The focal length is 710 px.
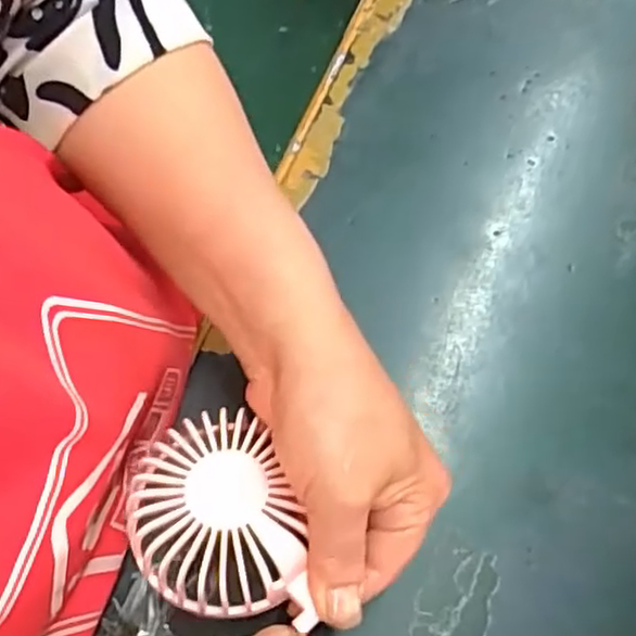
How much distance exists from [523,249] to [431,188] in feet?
0.202

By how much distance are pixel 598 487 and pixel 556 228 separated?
0.469 ft

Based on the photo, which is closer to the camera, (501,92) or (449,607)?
(449,607)

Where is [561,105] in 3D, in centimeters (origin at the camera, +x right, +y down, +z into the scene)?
(14.2, -12.2, 42.4)

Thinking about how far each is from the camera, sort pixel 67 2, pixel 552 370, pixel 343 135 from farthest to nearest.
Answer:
pixel 343 135 → pixel 552 370 → pixel 67 2

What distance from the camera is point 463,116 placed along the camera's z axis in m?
0.421

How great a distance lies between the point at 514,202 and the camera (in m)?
0.405

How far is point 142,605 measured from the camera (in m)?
0.336

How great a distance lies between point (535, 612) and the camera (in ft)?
1.088

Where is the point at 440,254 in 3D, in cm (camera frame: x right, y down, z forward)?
(6.7, -3.4, 39.3)

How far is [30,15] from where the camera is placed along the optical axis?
289mm

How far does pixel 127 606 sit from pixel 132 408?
117mm

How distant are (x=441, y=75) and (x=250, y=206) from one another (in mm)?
194

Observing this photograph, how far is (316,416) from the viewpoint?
0.859 ft

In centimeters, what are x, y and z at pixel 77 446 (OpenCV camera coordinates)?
(-8.5, 4.6, 25.0)

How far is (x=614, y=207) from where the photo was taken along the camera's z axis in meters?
0.400

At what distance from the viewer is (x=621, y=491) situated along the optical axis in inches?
13.89

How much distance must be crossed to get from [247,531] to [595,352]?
21.1 cm

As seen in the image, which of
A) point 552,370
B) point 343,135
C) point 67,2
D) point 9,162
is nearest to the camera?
point 9,162

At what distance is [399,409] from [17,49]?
209 millimetres

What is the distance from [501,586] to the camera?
33.6cm

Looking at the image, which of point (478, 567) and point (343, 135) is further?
point (343, 135)

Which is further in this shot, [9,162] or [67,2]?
[67,2]
